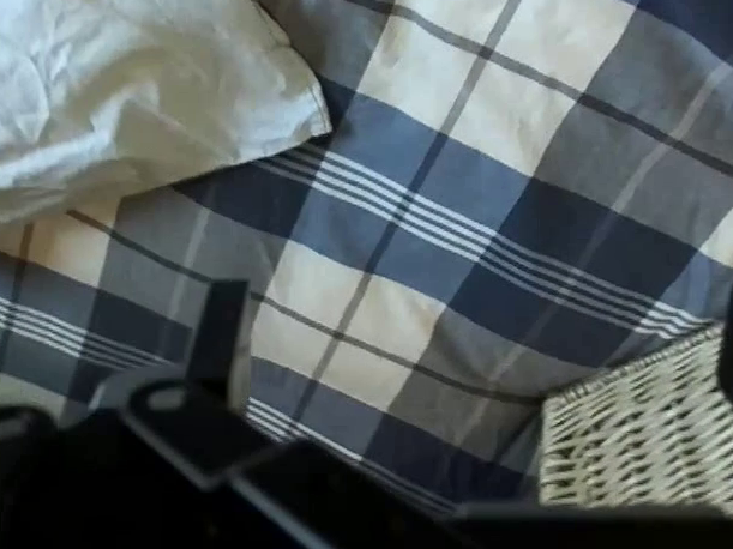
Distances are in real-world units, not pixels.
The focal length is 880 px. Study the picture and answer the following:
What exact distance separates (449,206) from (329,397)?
0.266m

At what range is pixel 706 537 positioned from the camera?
0.316ft

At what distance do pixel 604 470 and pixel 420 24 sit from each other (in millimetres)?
403

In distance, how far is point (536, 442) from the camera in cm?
90.1

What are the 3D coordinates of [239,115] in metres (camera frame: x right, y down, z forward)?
(-0.101, -0.126, 0.686)

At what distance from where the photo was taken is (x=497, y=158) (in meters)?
0.706

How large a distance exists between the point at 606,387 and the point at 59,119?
0.533 meters

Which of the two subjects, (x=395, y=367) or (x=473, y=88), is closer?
(x=473, y=88)

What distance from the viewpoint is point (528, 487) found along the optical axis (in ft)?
3.088

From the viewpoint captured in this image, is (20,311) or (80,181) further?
(20,311)

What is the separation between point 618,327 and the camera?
797 millimetres

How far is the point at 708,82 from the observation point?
0.640 metres

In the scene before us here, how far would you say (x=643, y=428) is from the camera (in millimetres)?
770

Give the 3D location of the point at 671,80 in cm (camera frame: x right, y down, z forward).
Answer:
(22.0, -14.1, 64.4)

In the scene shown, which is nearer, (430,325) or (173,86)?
(173,86)

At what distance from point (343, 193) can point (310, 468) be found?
661 millimetres

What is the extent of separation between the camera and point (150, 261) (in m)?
0.830

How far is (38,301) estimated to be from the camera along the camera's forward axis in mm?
883

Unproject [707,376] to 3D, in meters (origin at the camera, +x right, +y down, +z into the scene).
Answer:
(0.282, 0.084, 0.758)

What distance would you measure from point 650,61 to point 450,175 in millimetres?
175

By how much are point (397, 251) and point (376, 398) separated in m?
0.188
